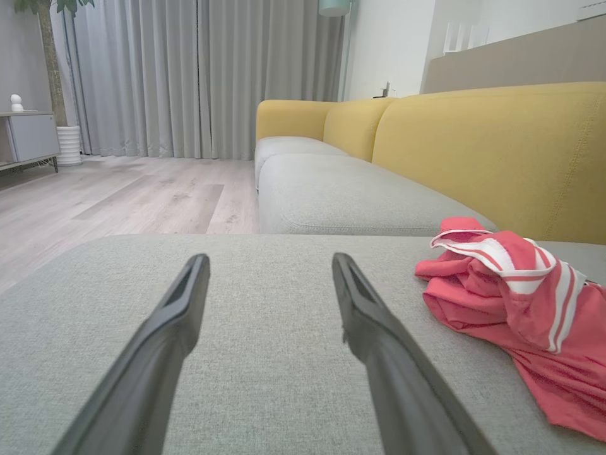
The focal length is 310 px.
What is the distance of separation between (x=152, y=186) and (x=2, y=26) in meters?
1.802

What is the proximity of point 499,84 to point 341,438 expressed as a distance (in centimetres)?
155.4

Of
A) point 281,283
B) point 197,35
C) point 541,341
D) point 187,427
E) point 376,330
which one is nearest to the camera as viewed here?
point 376,330

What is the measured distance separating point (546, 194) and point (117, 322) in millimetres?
894

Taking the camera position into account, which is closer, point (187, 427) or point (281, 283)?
point (187, 427)

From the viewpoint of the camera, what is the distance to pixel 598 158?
0.695 m

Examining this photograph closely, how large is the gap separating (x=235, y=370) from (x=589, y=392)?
26.1 cm

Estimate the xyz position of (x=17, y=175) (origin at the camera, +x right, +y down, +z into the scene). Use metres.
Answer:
(-2.365, -0.443, 2.293)

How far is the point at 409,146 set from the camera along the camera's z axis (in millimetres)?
1384

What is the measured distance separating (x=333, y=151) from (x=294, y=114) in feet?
3.521

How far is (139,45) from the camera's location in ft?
10.390

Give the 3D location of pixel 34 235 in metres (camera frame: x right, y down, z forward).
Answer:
(-1.241, 0.033, 1.282)

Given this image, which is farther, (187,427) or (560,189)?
(560,189)

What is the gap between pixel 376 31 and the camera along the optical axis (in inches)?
102.14

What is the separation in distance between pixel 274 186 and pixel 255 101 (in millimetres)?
2890

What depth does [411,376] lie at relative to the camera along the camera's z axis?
6.8 cm

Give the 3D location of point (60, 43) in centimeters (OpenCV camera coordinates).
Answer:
(-252.6, -194.5, 296.6)

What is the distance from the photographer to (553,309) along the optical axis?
0.799 ft

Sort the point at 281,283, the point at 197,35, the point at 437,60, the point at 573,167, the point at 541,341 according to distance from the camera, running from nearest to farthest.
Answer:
the point at 541,341 < the point at 281,283 < the point at 573,167 < the point at 437,60 < the point at 197,35

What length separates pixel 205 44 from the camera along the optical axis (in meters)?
3.287

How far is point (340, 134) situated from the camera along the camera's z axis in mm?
2343

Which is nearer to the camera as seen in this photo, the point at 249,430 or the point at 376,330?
the point at 376,330

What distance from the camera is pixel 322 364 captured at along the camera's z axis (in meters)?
0.247
